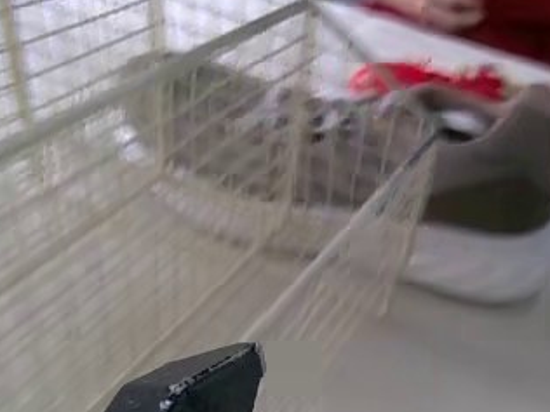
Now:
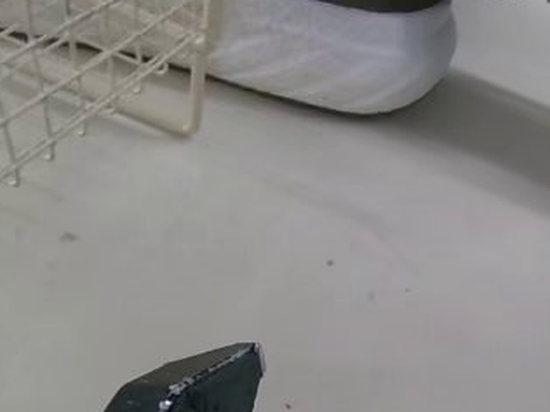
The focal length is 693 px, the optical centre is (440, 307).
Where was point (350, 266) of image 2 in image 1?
out of view
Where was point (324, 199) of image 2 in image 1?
[485, 367]
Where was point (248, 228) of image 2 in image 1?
[440, 393]
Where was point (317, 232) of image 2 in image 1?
[485, 392]
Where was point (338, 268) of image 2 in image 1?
out of view
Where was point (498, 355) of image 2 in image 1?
out of view
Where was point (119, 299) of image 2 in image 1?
out of view
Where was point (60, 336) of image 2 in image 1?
out of view
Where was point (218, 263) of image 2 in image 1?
out of view
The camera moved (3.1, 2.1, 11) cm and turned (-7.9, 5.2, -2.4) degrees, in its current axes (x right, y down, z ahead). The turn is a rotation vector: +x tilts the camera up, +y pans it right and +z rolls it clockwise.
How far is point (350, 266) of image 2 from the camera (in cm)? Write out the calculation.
Same point in image 1: out of view, so can't triangulate
Depth ≈ 22.8 cm
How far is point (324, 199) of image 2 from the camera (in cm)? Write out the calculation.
Same point in image 1: (485, 367)
Lens distortion: small
Without the rotation = (485, 367) rotated by (7.9, -5.2, 2.4) degrees = (421, 272)
Shift in x = 421 - 324 = 97 px
Pixels from centre = 421 - 440 = -19 px
Depth = (focal length × move right - pixels from centre × move ahead) / shift = (693 × 3.1 - (-19) × 11) / 97 = (2148.3 - (-209)) / 97 = 2357.3 / 97 = 24.3 cm
